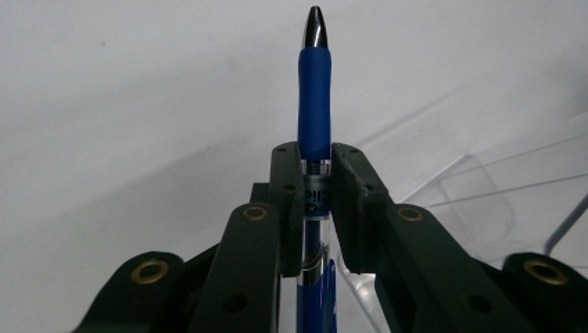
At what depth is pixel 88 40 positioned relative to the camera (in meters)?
0.147

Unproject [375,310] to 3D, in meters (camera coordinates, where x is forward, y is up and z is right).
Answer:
(0.157, -0.076, 0.043)

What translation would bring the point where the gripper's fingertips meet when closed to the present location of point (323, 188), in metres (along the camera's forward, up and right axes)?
(-0.013, -0.001, 0.000)

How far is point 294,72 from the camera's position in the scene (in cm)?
17.9

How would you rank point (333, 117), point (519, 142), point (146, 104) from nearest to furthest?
1. point (146, 104)
2. point (333, 117)
3. point (519, 142)

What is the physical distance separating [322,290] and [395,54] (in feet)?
0.574

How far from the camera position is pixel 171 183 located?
0.468 ft

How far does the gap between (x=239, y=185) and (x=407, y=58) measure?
15.0cm

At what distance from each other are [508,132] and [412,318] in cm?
22.2

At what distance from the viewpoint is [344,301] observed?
0.503ft

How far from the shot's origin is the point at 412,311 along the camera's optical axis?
0.063 metres

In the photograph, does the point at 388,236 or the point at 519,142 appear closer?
the point at 388,236

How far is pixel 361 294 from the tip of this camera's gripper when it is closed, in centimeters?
7.9

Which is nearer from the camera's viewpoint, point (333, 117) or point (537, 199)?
point (333, 117)

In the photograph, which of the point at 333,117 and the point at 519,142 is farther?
the point at 519,142

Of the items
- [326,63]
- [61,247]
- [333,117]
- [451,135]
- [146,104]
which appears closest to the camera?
[326,63]

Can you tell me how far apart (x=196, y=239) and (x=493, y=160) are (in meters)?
0.206

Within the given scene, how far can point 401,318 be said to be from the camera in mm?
67

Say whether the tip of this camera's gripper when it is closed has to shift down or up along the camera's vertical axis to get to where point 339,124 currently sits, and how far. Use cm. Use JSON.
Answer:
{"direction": "up", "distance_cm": 3.2}

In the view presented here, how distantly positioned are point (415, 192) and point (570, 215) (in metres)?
0.141

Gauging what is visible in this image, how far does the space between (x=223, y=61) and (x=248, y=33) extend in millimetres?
25

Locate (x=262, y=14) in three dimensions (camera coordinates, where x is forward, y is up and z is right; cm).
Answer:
(18.3, 9.3, -1.8)

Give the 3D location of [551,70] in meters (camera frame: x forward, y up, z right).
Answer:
(0.268, 0.086, 0.233)

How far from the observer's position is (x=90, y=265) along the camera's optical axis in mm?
125

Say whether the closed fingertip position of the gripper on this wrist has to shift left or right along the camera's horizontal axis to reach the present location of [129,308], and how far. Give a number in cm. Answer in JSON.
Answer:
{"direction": "left", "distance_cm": 3.9}

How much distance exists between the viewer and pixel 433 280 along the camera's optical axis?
0.178 feet

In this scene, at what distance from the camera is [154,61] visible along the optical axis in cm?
15.5
